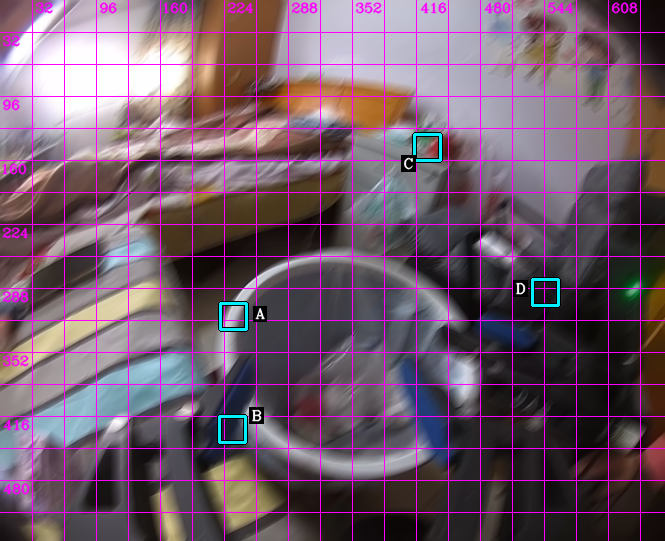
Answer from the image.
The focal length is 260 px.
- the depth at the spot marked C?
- I'd say 74.3 cm.
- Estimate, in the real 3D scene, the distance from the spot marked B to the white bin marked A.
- ~14.5 cm
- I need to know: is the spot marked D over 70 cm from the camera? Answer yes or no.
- no
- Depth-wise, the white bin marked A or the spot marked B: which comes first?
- The spot marked B is closest.
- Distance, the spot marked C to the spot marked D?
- Around 64.7 cm.
